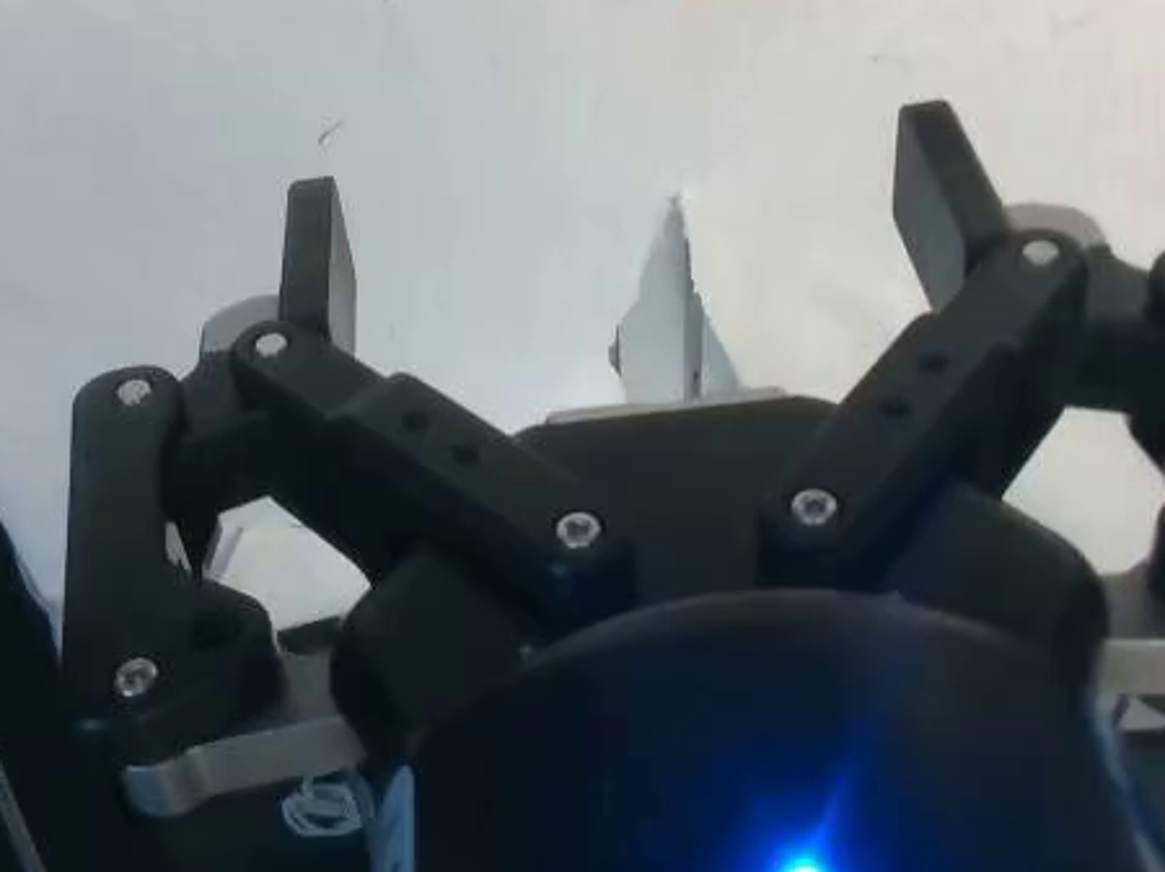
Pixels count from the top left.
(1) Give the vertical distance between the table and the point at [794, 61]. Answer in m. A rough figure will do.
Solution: 0.00 m.
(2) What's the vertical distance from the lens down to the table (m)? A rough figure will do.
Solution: 0.52 m.
